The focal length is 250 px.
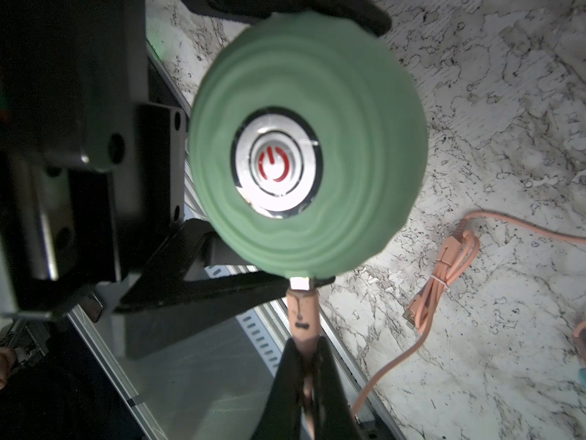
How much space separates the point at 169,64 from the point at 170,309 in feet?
1.028

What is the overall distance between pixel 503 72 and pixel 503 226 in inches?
4.53

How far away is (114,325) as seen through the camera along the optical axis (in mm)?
78

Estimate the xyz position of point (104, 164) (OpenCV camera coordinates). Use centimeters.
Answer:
(-5.0, -1.4, 6.8)

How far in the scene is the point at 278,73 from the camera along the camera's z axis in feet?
0.206

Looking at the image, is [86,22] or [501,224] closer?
[86,22]

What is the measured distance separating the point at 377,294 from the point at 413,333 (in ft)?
0.173

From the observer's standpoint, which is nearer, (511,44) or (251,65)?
(251,65)

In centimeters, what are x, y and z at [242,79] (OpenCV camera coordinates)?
(-1.4, -3.6, 6.7)

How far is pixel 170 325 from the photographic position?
0.087m

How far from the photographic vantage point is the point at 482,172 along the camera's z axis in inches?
7.76

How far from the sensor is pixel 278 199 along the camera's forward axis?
2.80 inches

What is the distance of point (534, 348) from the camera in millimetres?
215

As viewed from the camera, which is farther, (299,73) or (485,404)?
(485,404)

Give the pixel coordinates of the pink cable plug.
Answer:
(304, 312)

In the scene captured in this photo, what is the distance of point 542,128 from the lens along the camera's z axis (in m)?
0.174

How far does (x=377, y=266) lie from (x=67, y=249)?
0.240 m

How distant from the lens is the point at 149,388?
0.520 metres
